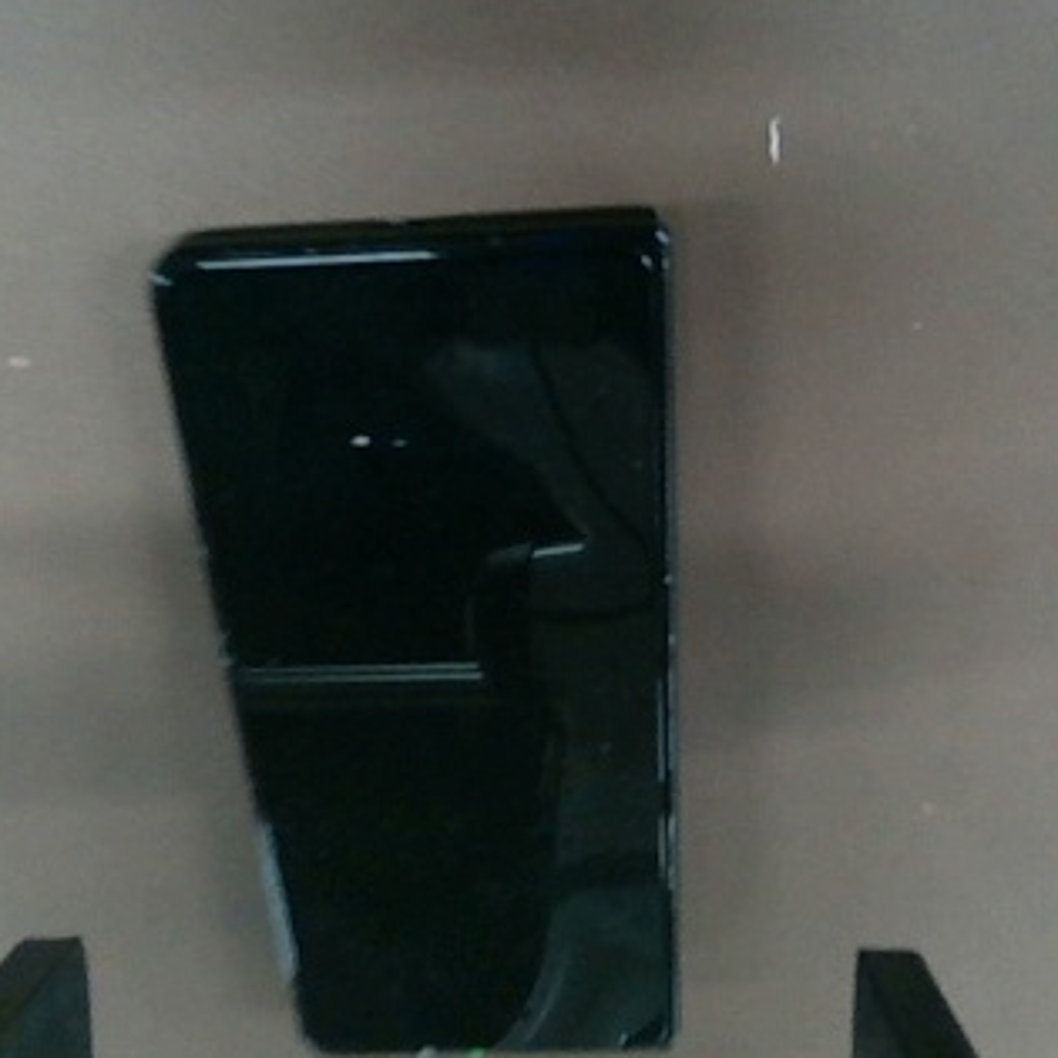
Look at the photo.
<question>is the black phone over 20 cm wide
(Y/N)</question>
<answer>N</answer>
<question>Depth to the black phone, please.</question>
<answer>18.4 cm</answer>
